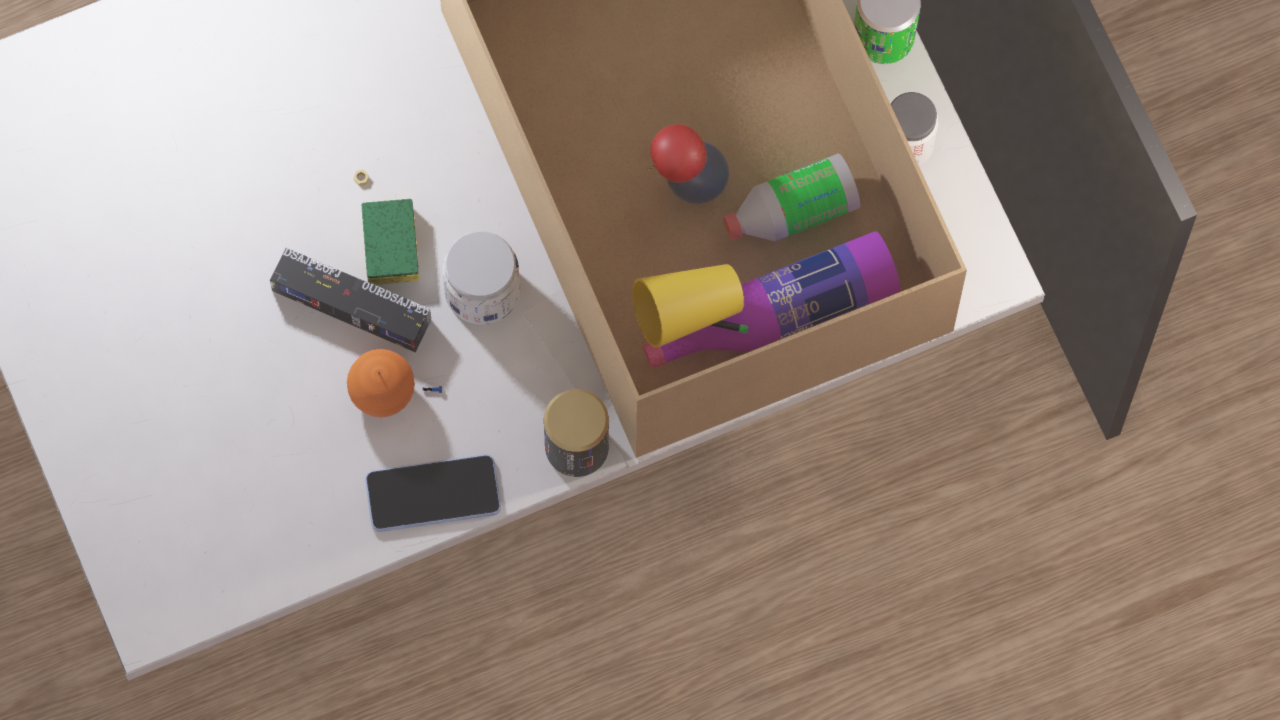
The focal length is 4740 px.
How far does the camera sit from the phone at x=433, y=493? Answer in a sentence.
The z-distance from the camera to the phone at x=433, y=493 is 544 cm.
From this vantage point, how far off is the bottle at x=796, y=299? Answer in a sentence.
Looking through the camera, the bottle at x=796, y=299 is about 544 cm away.
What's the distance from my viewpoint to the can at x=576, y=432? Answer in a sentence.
The can at x=576, y=432 sits 536 cm from the camera.
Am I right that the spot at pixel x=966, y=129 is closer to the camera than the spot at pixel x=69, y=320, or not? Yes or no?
No
